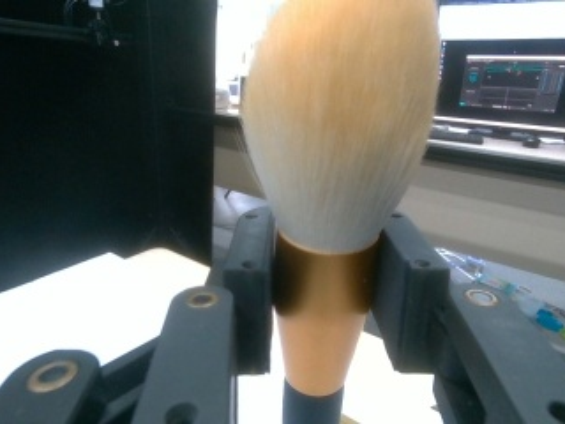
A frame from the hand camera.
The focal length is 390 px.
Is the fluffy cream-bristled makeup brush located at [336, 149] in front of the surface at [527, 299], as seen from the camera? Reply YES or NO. YES
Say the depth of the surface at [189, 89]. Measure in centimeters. Roughly 135 cm
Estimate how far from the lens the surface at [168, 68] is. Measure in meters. Roughly 1.36 m
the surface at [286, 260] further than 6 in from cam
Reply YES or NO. NO
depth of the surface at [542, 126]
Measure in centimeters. Roughly 152 cm
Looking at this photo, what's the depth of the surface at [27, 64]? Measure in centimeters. Roughly 115 cm
